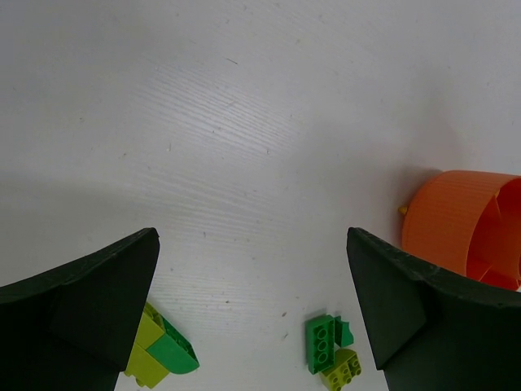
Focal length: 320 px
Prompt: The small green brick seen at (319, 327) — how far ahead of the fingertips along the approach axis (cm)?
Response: About 3.1 cm.

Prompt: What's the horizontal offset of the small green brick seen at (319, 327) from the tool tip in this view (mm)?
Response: Right: 69 mm.

